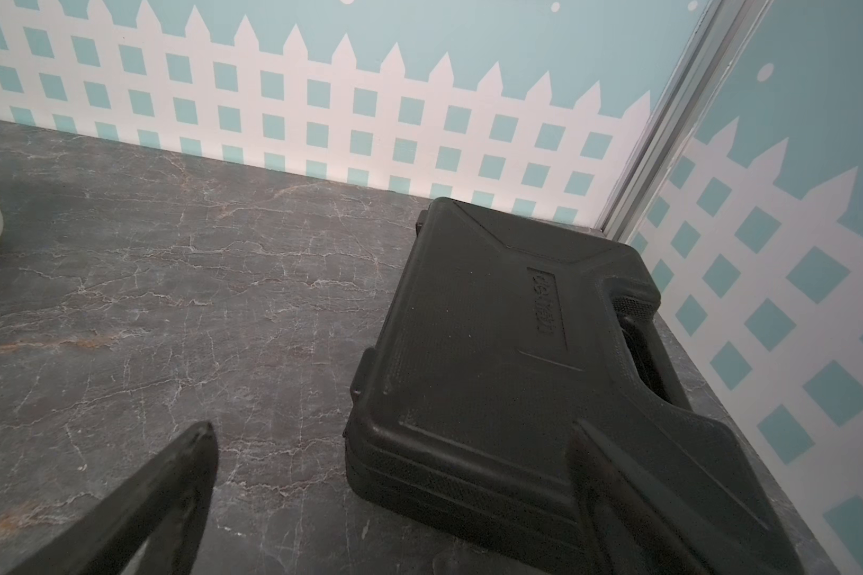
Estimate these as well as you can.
sideways offset of the black case seen at (x=518, y=346) from fingertips ... 0.070 metres to the right
end effector advance needed to reach the black case seen at (x=518, y=346) ... 0.096 metres
